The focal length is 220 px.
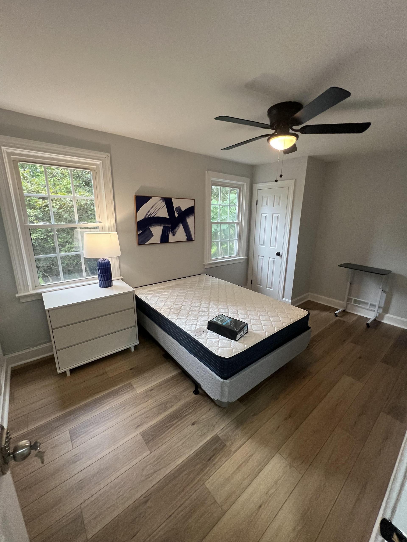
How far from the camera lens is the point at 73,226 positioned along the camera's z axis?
2.37 m

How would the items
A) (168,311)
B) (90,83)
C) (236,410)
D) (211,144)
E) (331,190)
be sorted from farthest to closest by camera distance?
(331,190), (211,144), (168,311), (236,410), (90,83)

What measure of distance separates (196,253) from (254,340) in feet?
6.40

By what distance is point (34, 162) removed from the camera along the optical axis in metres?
2.08

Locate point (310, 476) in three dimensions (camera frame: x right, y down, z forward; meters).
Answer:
(0.66, 1.27, 1.34)

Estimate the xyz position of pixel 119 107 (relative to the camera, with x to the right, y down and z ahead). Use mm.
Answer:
(-700, -1362, 1793)

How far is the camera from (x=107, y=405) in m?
1.80

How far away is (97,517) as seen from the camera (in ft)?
3.75

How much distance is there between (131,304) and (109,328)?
322 millimetres

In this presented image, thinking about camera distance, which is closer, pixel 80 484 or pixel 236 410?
pixel 80 484

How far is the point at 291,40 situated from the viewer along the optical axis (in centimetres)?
110

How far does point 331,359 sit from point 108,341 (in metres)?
2.44

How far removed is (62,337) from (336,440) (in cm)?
237

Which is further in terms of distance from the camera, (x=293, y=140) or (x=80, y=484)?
(x=293, y=140)

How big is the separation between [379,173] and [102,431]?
4377mm

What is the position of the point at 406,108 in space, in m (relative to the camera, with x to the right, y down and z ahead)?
(1.61, -1.28, 1.70)

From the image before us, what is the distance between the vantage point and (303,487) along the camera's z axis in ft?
4.20

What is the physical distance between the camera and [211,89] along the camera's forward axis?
1.54 metres

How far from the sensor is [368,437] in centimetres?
157

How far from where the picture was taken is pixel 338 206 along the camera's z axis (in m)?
3.52

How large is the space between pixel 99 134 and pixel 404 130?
10.2 feet

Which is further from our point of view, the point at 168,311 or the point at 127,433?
the point at 168,311

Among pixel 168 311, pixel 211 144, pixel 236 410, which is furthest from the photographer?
pixel 211 144
